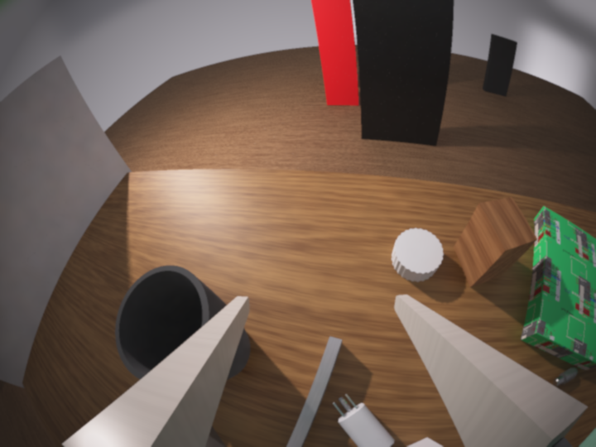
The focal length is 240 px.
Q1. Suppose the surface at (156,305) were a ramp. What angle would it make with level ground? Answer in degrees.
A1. 88°.

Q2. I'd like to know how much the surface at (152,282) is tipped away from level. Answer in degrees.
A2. 90°.

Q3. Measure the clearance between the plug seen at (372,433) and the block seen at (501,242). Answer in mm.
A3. 167mm.

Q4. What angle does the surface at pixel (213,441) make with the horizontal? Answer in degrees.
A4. 72°.

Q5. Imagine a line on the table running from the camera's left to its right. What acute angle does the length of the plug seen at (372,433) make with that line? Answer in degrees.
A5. 57°.

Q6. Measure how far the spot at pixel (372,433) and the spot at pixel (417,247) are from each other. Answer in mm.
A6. 187mm.

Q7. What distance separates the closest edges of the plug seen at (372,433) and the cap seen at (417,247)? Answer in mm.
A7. 133mm.

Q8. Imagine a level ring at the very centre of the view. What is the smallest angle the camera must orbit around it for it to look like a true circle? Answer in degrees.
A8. 38°.

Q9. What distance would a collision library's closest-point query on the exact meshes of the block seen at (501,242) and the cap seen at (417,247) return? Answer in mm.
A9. 27mm.

